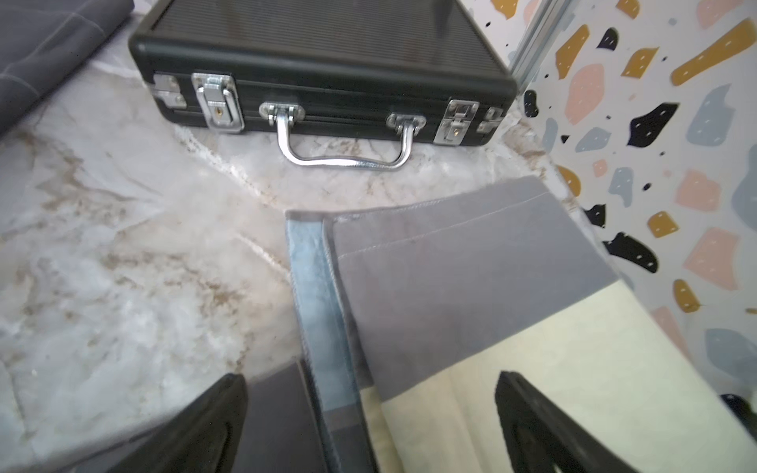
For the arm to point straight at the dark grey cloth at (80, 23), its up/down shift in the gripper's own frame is 0.141 metres up.
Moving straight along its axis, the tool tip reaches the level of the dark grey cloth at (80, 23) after 0.232 metres.
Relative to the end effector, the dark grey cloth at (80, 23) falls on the left.
